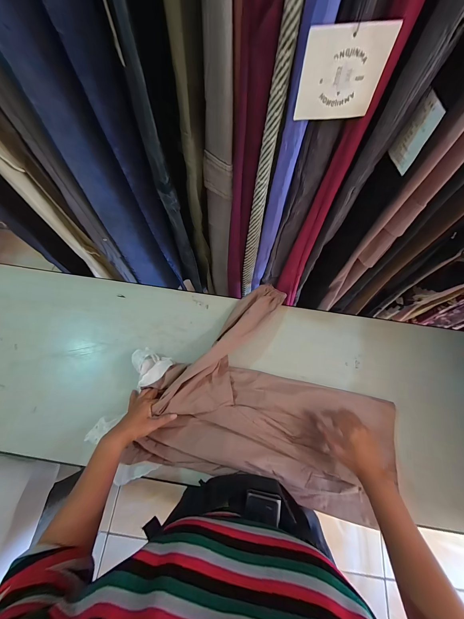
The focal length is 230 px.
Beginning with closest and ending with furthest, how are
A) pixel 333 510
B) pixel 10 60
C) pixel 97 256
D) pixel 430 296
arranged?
pixel 10 60 → pixel 333 510 → pixel 430 296 → pixel 97 256

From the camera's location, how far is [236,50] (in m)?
0.28

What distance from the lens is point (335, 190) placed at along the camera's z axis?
41.2cm

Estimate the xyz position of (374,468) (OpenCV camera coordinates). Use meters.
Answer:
(0.240, 0.267, 0.394)

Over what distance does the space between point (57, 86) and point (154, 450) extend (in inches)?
25.09

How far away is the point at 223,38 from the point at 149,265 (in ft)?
1.87

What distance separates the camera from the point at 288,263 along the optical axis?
612 millimetres

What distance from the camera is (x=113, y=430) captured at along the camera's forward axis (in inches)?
17.40

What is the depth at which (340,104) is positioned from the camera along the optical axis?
295 mm

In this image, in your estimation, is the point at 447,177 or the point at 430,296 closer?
the point at 447,177

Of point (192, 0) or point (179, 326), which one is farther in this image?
point (179, 326)

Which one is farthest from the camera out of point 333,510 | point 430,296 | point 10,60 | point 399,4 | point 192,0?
point 430,296

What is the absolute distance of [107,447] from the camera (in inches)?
16.03

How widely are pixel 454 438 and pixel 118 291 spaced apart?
36.68 inches

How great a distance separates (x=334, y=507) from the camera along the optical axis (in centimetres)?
47.6

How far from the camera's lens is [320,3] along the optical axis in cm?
23.1

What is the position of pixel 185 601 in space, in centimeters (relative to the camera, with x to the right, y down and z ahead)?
(-4.1, 25.8, 20.7)

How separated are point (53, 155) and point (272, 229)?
0.44 meters

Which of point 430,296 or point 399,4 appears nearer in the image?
point 399,4

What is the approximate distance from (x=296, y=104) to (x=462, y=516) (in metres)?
0.82

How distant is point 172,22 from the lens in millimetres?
260

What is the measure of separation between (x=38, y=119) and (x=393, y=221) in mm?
632

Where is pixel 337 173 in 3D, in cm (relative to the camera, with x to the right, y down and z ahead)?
(17.5, -22.6, 38.7)
